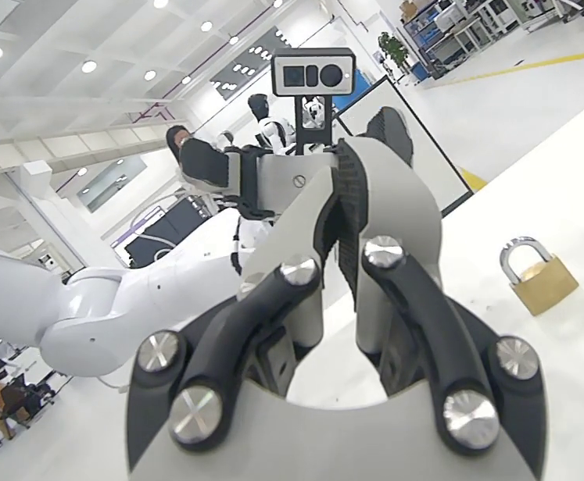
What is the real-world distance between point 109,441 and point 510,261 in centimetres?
364.8

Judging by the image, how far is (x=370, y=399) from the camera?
0.39 metres

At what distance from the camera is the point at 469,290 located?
15.51 inches

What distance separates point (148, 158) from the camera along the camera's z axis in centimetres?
630.7

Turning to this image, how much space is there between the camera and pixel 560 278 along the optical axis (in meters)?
0.29

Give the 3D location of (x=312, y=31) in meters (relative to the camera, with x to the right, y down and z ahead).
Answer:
(0.377, -3.605, 5.916)

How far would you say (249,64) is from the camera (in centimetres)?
618.3

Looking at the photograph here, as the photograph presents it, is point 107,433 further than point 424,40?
No

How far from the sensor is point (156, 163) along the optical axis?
20.683ft

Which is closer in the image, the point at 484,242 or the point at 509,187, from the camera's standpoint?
the point at 484,242

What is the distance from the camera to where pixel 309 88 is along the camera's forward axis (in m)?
0.27

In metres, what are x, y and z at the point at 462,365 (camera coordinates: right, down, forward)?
(0.029, 0.021, 0.066)

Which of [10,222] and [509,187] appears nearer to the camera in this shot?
[509,187]

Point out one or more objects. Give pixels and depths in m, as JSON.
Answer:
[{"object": "lock", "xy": [539, 276], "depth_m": 0.295}]

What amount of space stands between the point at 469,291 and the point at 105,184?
7065mm

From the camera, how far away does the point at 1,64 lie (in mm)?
3914

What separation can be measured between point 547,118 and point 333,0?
16.149ft

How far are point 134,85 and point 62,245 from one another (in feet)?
8.86
